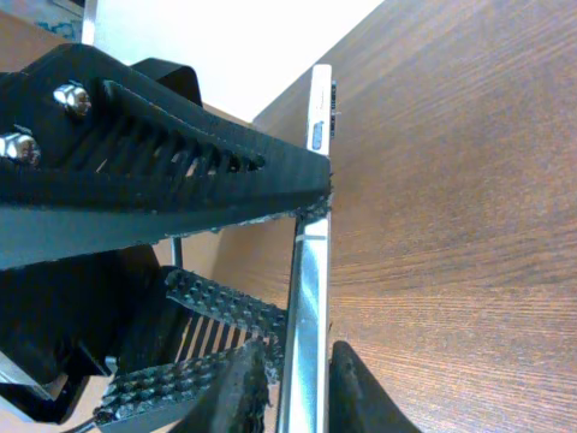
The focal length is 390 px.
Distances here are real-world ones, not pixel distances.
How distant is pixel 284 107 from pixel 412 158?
0.432 metres

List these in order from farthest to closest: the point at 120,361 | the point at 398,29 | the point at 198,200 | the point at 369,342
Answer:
the point at 398,29 > the point at 369,342 > the point at 120,361 > the point at 198,200

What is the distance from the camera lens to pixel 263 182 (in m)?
0.084

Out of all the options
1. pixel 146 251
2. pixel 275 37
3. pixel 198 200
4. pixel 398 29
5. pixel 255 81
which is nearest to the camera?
pixel 198 200

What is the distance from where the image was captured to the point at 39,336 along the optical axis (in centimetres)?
10.6

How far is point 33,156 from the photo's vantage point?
0.258 feet

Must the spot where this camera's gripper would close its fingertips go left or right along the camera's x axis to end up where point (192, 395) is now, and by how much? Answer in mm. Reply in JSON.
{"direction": "left", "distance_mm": 34}

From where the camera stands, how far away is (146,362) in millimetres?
137

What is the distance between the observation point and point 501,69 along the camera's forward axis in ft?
1.086

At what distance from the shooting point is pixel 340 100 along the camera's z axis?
0.578m

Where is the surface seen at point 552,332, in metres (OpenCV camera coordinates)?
(0.159, 0.070, 0.228)

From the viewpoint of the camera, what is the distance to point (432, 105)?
39.4cm

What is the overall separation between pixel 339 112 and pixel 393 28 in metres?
0.131

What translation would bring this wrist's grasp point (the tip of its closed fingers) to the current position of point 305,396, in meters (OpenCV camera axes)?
(0.001, 0.001, -0.019)

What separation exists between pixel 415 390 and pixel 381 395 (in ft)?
0.878

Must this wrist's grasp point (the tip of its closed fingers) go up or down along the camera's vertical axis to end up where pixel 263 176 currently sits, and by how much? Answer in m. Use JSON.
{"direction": "up", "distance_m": 0.043}

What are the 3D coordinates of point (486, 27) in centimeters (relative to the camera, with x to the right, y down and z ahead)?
(18.9, -18.1, 36.4)

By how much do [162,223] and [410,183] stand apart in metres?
0.342

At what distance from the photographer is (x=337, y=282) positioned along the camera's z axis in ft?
1.427

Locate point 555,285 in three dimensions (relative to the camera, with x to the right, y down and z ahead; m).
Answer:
(0.166, 0.043, 0.235)

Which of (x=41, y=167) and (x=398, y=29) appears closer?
(x=41, y=167)

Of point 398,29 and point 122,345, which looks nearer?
point 122,345

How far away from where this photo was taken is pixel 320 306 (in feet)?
0.281

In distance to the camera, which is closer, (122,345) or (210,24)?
(122,345)

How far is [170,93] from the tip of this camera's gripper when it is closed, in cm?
7.3

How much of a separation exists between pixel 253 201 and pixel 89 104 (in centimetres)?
4.9

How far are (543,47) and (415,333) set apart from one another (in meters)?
0.251
